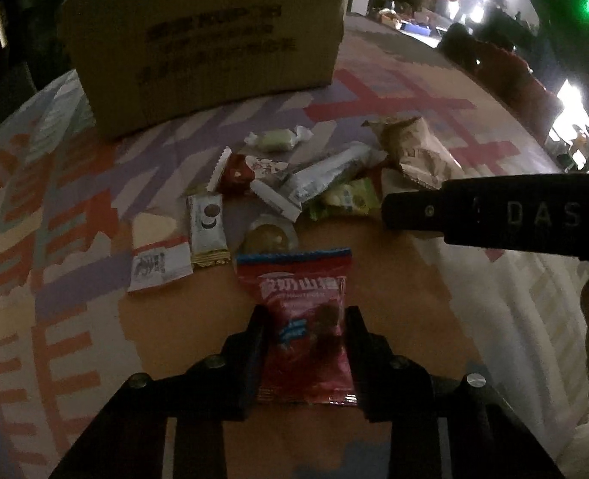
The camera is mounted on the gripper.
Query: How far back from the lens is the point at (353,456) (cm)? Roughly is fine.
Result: 10 cm.
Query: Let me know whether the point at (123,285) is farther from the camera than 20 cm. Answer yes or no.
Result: No.
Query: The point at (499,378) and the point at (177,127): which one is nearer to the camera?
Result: The point at (499,378).
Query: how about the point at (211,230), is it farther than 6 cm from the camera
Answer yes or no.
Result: Yes.
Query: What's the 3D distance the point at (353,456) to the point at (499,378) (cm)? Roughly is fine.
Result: 10 cm.
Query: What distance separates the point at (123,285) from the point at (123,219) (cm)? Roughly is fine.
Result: 5 cm.
